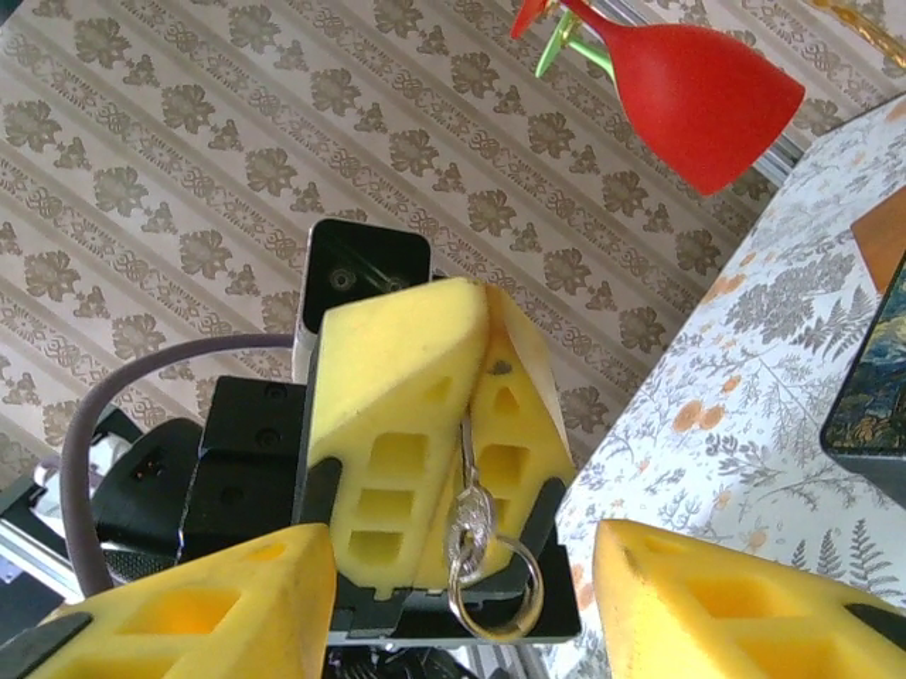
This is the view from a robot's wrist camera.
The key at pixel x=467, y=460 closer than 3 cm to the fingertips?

Yes

